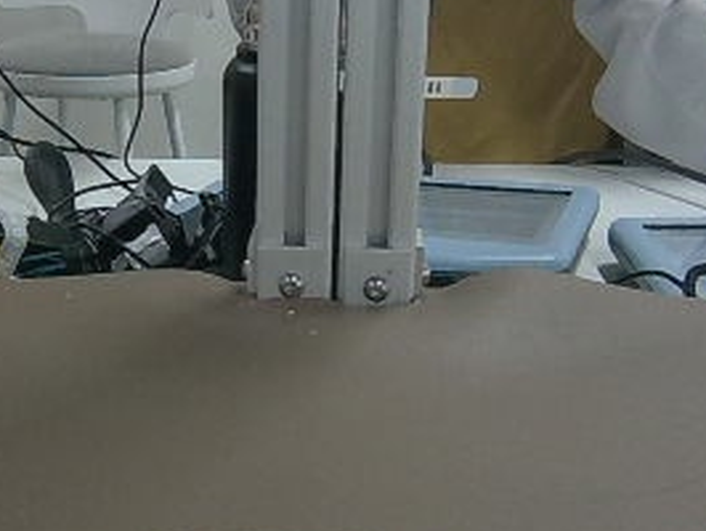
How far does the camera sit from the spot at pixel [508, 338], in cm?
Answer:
About 47cm.
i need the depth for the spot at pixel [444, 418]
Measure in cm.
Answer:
Close to 40cm.
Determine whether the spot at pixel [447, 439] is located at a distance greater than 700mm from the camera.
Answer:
no
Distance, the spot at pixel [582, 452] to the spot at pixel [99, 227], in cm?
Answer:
~48cm
